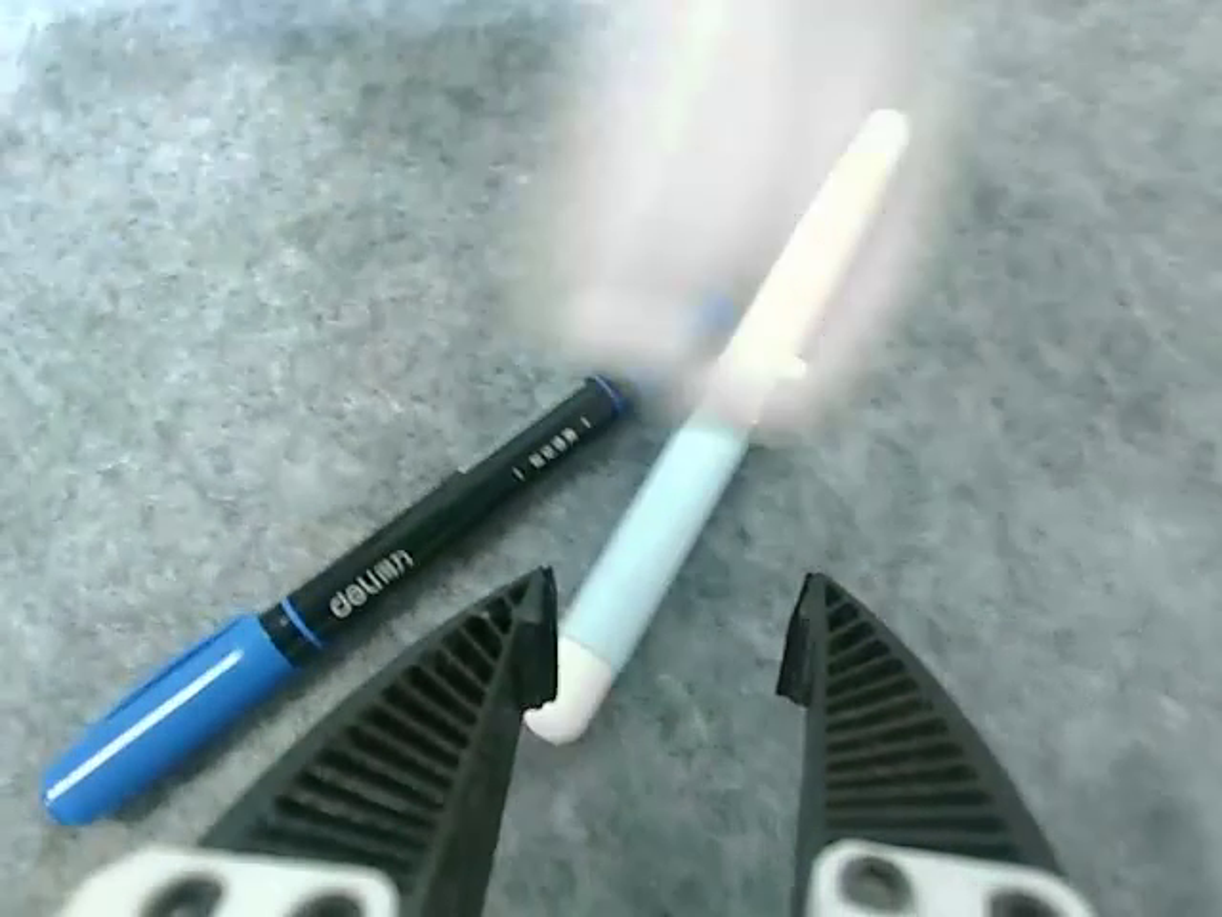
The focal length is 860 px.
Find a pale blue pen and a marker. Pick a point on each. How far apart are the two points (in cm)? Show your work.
Pale blue pen: at (640, 535), depth ~ 15.1 cm
Marker: at (411, 543), depth ~ 14.9 cm
Difference in the image plane ~ 4.0 cm
Depth difference = 15.1 - 14.9 = 0.2 cm
Total distance = sqrt(difference in the image plane**2 + depth difference**2) = sqrt(4.0**2 + 0.2**2) = 4.0 cm
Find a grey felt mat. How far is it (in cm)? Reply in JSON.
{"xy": [230, 230], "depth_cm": 17.5}
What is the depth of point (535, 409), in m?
0.163
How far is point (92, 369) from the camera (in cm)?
16.4
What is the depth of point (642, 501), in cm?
15.5
